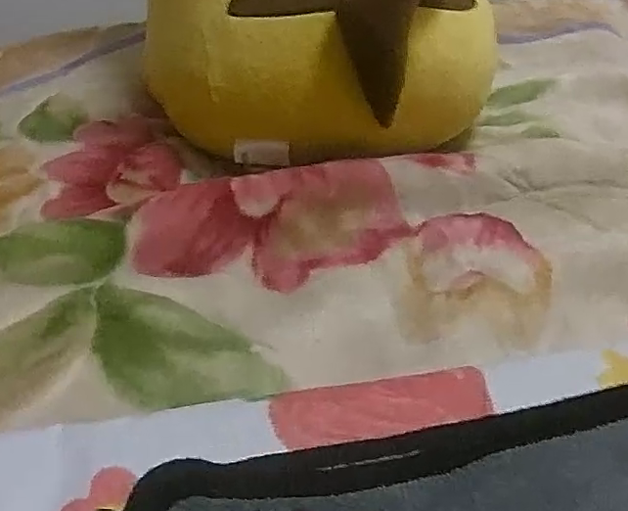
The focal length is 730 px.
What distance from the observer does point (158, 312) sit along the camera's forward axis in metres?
0.317

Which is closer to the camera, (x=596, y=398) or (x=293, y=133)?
(x=596, y=398)

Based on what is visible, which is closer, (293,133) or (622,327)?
(622,327)

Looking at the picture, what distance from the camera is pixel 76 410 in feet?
0.856

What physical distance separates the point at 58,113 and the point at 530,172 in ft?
1.101

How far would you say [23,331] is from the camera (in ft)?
0.991

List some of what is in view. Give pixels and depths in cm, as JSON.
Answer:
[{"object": "dark grey towel", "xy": [594, 494], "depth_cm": 19.8}]

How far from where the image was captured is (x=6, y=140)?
486 millimetres

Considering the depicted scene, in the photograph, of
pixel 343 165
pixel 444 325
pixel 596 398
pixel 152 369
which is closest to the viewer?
pixel 596 398

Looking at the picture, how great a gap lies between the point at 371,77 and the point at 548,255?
13.4 centimetres

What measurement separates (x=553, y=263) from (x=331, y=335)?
0.132 metres

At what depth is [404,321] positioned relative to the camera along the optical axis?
31.8 cm

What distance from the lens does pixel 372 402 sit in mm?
239

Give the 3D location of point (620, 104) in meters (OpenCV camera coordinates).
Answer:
(0.259, -0.132, 0.567)

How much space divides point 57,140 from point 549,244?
32.7 cm

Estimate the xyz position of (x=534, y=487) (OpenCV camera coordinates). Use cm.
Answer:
(6.6, 6.5, 20.0)

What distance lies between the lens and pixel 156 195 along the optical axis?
1.282 ft

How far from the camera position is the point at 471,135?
1.596ft
